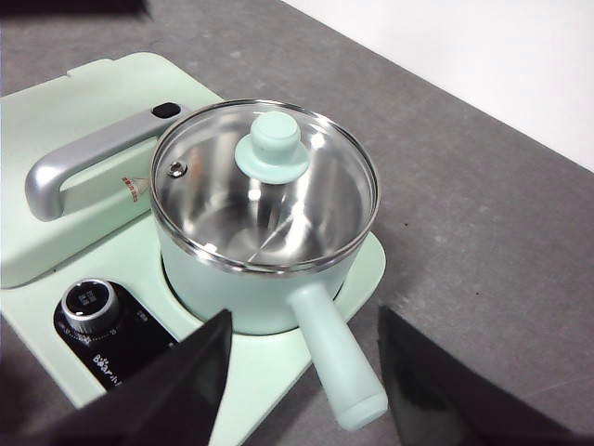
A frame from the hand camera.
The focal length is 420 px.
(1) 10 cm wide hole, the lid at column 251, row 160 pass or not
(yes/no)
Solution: no
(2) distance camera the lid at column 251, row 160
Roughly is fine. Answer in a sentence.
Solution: From where the picture was taken, the lid at column 251, row 160 is about 27 cm away.
